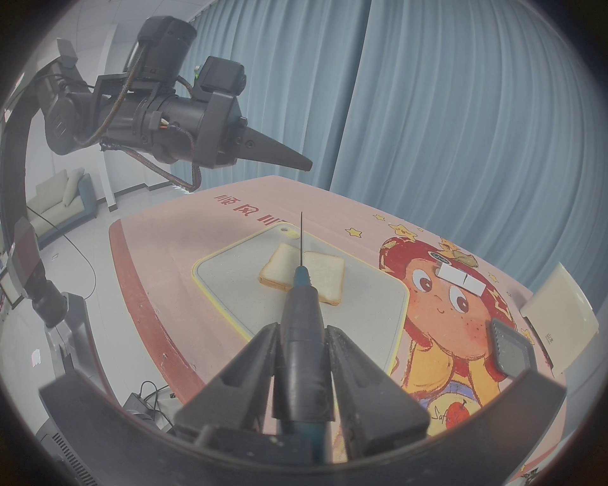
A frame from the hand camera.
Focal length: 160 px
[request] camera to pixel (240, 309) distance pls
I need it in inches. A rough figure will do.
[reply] 6 in
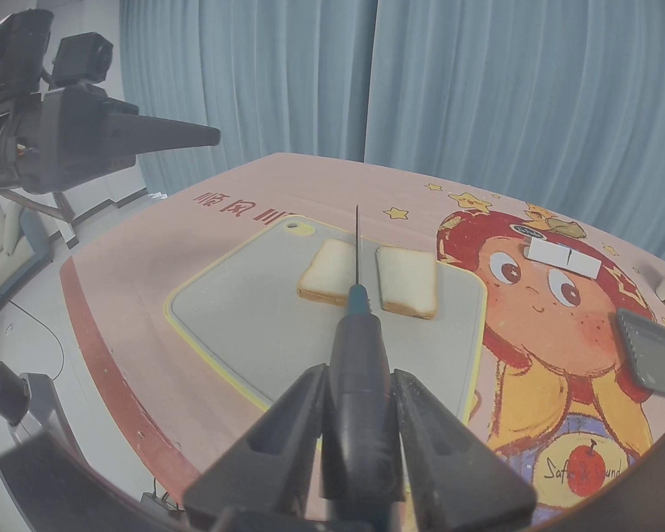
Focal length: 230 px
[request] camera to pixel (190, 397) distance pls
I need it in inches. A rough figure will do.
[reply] 5 in
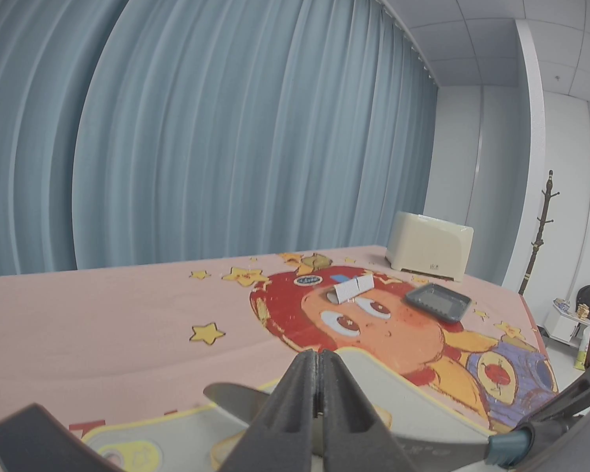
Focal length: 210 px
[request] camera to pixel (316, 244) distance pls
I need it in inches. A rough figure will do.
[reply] 52 in
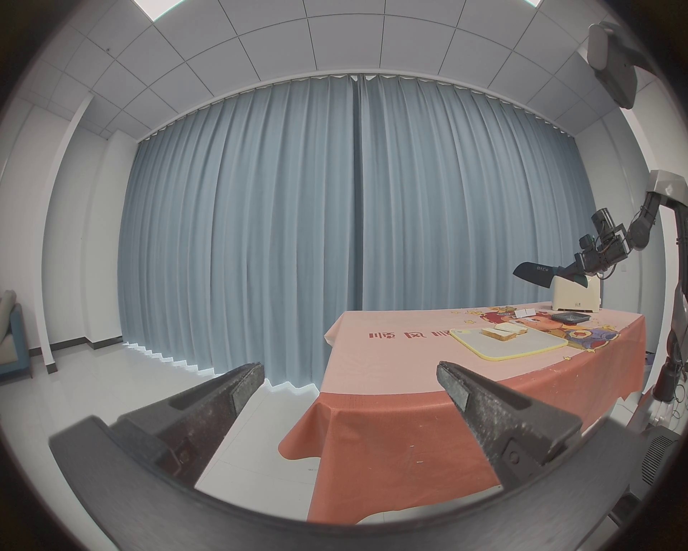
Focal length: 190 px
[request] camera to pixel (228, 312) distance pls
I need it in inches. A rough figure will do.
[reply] 52 in
